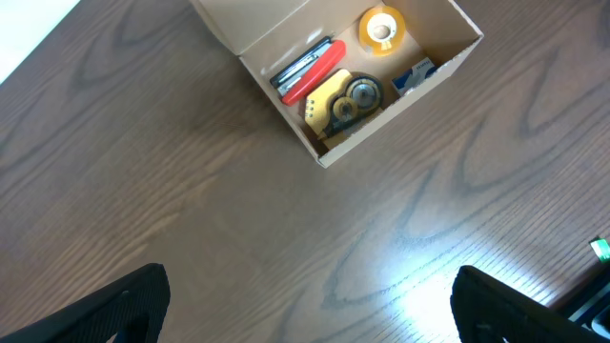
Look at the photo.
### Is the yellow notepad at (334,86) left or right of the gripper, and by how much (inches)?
right: 1.3 inches

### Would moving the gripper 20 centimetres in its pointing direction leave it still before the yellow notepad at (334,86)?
yes

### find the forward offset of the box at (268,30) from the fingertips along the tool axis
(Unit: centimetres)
26.8 centimetres

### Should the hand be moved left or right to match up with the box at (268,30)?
left

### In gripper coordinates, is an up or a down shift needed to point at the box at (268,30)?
up

